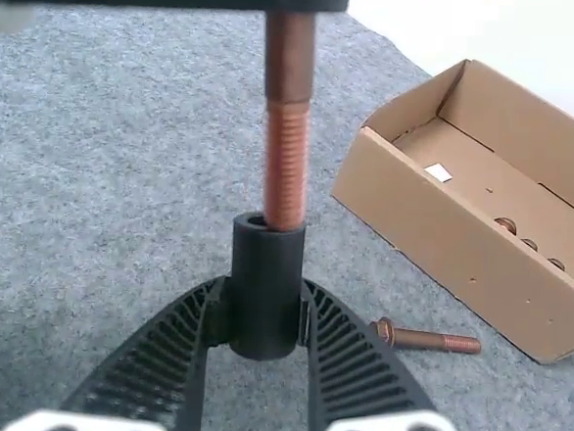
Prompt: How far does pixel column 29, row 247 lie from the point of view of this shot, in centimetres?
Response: 25.7 centimetres.

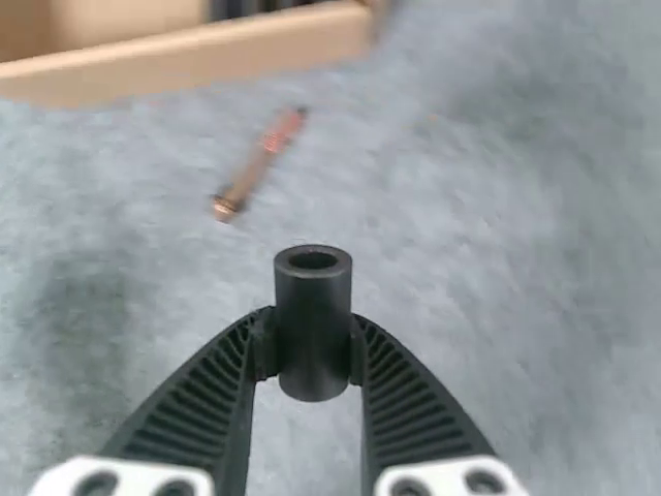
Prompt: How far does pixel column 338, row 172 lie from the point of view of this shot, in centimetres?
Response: 26.7 centimetres.

